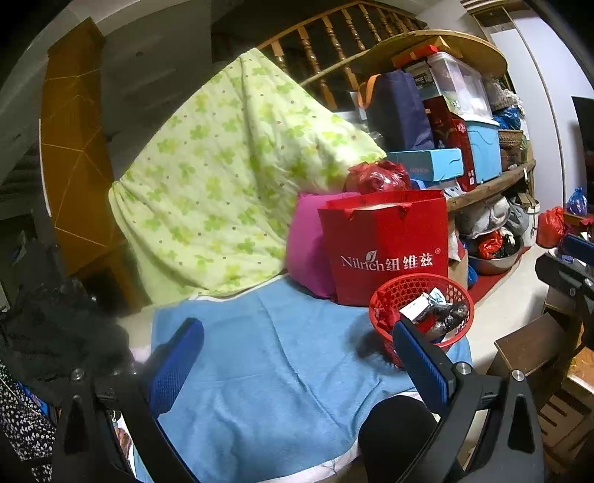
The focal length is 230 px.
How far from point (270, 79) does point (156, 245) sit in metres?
1.169

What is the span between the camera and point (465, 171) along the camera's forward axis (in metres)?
0.719

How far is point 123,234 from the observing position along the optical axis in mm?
1087

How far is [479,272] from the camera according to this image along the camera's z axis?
1133mm

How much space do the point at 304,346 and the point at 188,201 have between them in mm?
1025

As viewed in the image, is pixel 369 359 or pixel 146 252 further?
pixel 146 252

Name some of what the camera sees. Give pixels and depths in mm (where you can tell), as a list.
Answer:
- blue towel [278,353]: 612 mm
- red mesh basket [450,284]
- red paper bag [386,238]: 518 mm
- pink cushion [308,242]: 821 mm

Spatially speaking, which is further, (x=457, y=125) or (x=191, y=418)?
(x=457, y=125)

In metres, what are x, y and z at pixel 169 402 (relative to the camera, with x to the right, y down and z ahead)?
(-0.053, 0.062, 0.070)

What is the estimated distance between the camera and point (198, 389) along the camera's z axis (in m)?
0.538

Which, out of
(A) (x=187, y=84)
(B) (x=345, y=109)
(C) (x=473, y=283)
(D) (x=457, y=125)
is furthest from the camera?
(A) (x=187, y=84)

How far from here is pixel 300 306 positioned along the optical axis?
2.673 feet

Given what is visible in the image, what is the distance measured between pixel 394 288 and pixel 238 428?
20.09 inches

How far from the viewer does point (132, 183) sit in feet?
3.499

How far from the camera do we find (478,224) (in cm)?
99.2

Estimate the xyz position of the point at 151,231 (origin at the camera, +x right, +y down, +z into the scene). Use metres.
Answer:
(-0.827, -0.134, 1.105)

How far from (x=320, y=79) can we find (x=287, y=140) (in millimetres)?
843

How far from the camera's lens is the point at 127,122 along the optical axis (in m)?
2.661
